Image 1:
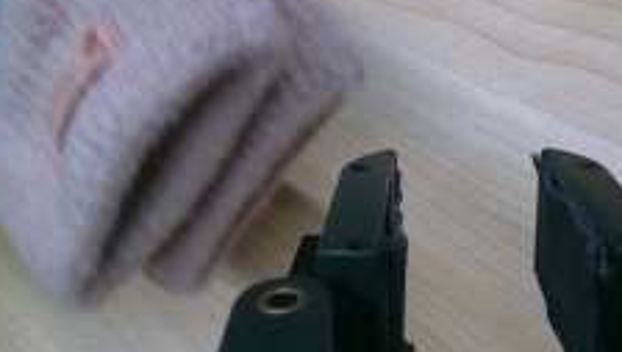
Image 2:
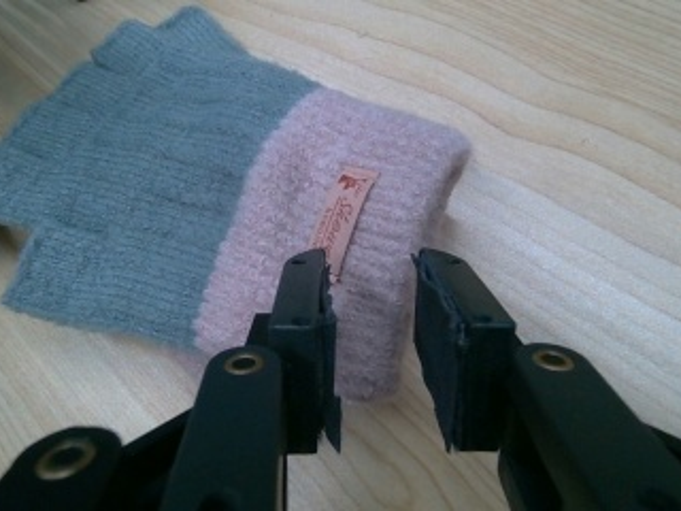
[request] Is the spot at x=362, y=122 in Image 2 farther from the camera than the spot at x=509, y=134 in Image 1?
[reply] no
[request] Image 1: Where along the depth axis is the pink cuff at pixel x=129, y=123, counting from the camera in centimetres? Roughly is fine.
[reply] approximately 13 cm
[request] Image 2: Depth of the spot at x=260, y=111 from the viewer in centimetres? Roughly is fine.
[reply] approximately 15 cm
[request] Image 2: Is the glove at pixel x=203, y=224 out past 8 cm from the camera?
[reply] yes
